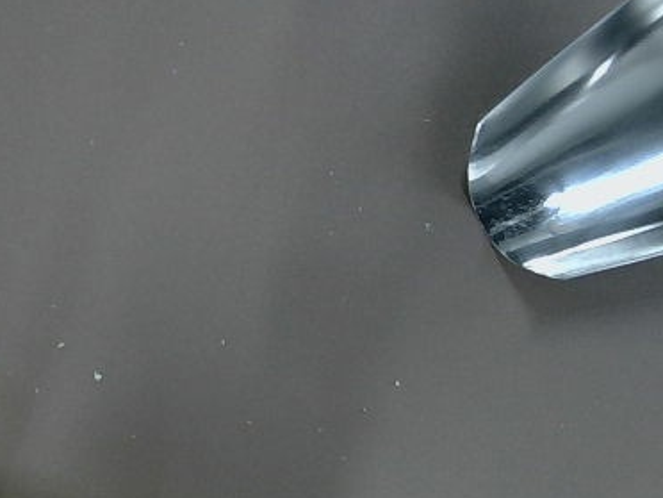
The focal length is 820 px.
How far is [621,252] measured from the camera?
1.015 ft

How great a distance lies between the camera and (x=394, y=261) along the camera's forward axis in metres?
0.33

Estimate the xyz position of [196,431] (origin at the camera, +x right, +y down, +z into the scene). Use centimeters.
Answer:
(-5.3, 7.2, 32.6)

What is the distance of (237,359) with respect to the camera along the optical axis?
328 mm

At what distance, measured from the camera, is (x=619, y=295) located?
0.32 m

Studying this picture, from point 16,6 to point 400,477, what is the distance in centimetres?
25.2

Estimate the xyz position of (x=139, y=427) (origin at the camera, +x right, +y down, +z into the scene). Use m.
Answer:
(-0.076, 0.071, 0.328)

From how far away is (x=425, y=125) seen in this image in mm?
335

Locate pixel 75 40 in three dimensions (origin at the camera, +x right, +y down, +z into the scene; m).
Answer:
(-0.107, -0.087, 0.350)

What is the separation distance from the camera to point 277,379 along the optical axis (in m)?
0.33

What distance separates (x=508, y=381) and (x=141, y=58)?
20.0cm

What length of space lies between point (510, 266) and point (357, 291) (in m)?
0.06

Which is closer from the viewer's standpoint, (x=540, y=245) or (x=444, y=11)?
(x=540, y=245)

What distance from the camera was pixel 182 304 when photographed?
0.33 m

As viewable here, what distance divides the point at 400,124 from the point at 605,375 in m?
0.13

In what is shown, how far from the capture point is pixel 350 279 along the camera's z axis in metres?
0.33

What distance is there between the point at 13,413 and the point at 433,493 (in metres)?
0.17

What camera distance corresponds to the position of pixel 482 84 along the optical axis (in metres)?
0.34

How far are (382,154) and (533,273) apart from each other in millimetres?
77
